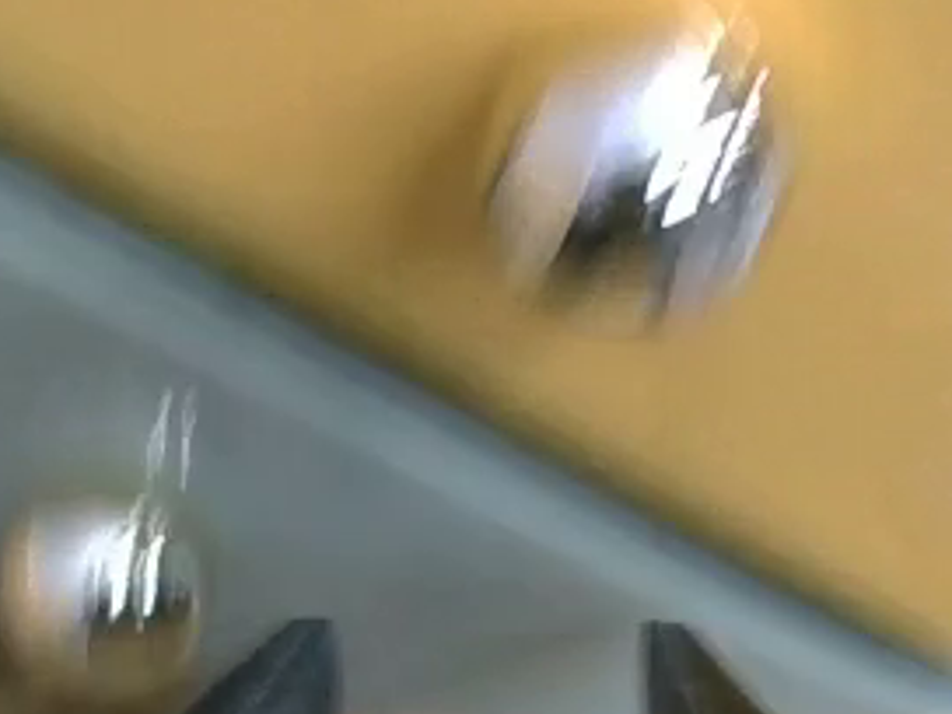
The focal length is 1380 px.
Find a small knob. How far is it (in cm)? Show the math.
Location: (642, 176)
Endpoints: (492, 208), (782, 156)
Apparent size = √((782 - 492)² + (208 - 156)²) = 295 px
True size ≈ 2.1 cm
Distance = focal length · true size / apparent size = 1380 · 2.1 / 295 = 9.8 cm
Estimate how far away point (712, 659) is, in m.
0.132
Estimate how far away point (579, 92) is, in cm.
9.2
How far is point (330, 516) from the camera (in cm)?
14.7
